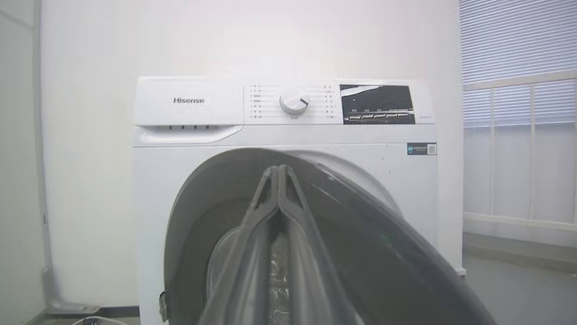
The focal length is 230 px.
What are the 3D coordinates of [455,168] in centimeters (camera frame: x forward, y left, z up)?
(113.3, -84.8, -3.2)

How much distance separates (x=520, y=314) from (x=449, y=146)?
2.492 feet

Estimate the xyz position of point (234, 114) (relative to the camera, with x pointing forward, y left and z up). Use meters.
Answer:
(0.417, 0.100, 0.088)

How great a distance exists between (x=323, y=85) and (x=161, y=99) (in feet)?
0.99

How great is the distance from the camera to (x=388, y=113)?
459 millimetres

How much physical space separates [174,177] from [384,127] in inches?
16.40

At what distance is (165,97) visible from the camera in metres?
0.40

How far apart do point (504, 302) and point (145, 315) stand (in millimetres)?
1355

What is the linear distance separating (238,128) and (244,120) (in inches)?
0.74

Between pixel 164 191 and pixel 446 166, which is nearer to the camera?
pixel 164 191

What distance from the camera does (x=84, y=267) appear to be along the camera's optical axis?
0.81 m

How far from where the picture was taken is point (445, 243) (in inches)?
46.64

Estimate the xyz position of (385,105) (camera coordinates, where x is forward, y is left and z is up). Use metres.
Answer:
(0.458, -0.197, 0.117)

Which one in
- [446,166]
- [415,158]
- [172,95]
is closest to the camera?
[172,95]

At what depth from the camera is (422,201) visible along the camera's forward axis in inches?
18.87

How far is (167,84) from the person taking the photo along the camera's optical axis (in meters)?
0.40

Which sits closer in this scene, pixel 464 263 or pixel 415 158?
pixel 415 158

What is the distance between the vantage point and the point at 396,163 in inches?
18.30

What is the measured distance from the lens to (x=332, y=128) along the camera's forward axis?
44.3 cm

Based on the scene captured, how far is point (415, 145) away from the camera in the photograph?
46.8 cm

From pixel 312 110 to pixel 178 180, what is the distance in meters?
0.28

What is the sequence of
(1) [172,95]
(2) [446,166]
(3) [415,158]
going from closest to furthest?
(1) [172,95]
(3) [415,158]
(2) [446,166]

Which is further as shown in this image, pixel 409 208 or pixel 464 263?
pixel 464 263
